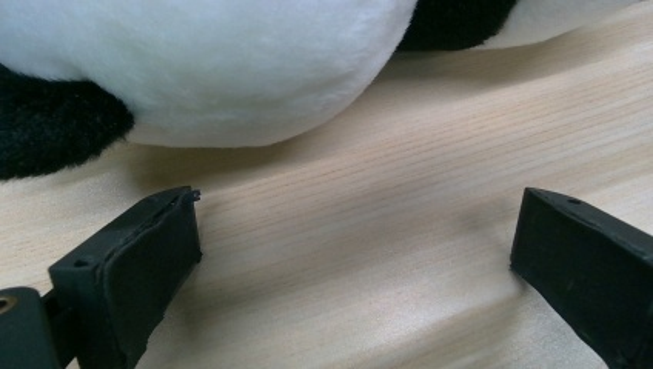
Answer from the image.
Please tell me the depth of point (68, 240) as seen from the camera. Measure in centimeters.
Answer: It's about 10.4 cm away.
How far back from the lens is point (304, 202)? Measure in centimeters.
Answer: Around 11.1 cm.
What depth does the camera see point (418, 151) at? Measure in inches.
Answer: About 4.7 in from the camera.
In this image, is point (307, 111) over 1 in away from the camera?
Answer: yes
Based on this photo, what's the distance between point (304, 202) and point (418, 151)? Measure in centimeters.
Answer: My estimate is 4.4 cm.
